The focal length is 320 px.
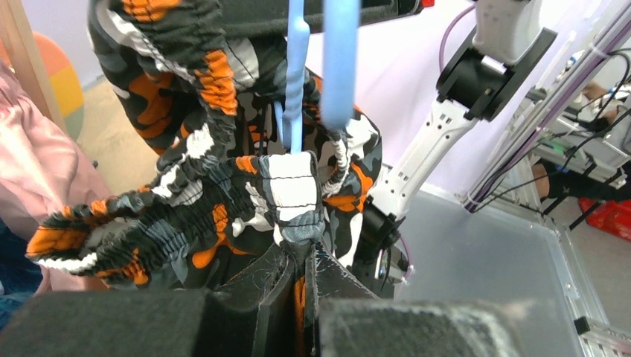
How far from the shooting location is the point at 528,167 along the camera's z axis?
3.420ft

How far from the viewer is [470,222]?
2.608ft

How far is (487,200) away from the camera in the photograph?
826 millimetres

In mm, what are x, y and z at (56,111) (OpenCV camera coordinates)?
(-283, -75, 339)

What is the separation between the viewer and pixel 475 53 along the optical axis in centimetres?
43.4

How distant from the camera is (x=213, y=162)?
0.128 m

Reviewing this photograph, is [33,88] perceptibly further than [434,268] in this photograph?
No

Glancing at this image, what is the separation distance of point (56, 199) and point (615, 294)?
2621 millimetres

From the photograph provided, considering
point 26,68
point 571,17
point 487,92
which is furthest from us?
point 571,17

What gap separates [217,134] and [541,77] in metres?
0.785

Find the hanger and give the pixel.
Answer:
[296,82]

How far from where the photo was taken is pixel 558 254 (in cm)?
78.5

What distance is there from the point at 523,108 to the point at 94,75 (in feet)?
3.470

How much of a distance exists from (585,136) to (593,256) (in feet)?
6.461

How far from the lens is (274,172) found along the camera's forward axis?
0.357 feet

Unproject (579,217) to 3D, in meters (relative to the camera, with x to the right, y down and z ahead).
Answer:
(1.387, 0.192, 1.692)

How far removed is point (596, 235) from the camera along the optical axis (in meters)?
2.245

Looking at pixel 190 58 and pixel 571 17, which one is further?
pixel 571 17
